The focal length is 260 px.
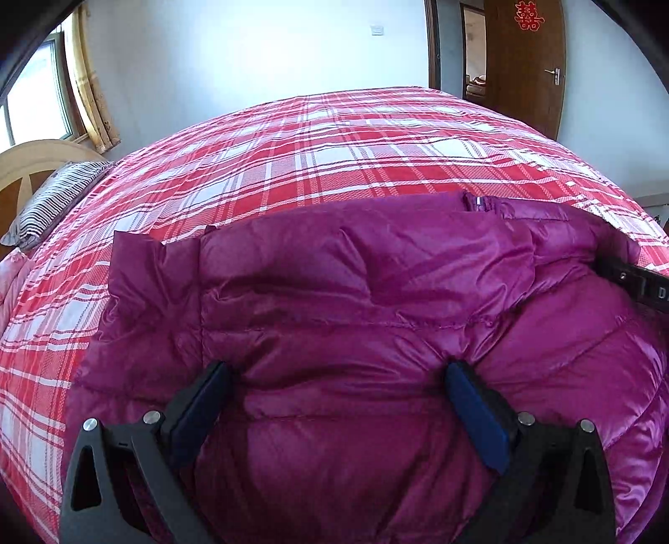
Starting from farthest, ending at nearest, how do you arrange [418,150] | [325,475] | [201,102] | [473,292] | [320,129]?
[201,102], [320,129], [418,150], [473,292], [325,475]

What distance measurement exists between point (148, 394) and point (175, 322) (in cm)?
3.9

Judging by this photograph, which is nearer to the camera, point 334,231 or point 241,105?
point 334,231

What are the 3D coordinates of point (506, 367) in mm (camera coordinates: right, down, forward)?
(76, 36, 94)

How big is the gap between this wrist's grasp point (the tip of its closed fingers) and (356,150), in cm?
25.7

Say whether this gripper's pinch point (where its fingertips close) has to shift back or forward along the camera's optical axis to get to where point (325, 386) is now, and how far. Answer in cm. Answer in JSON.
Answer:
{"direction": "back", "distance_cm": 3.5}

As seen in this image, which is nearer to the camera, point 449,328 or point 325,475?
point 325,475

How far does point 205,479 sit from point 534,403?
0.148 metres

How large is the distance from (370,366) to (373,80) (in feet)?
7.238

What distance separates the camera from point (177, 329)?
4.15 inches

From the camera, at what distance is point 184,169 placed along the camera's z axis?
0.369 m

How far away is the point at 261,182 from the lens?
0.868 feet

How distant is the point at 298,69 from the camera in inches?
54.52

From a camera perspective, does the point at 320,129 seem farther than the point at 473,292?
Yes

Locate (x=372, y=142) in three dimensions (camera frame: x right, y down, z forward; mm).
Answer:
(47, -196, 306)

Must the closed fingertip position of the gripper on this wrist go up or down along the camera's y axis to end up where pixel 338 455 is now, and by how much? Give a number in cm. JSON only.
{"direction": "down", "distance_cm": 2.8}

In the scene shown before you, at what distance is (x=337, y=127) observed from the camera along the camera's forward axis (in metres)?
0.377

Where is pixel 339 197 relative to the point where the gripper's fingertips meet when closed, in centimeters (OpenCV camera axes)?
(0.2, -11.6, 9.2)

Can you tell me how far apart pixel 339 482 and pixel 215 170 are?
1.288 feet

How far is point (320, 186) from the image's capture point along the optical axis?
0.237 m

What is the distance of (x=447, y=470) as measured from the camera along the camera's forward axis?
74 mm

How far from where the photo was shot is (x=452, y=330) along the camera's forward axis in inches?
4.03

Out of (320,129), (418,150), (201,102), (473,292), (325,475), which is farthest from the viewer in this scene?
(201,102)

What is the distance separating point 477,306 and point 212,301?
11.7cm

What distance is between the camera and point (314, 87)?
151.4cm

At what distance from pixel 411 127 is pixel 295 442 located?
1.483 feet

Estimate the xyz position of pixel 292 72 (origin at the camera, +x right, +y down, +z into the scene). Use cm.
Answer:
(-32.9, -159.8, 139.3)
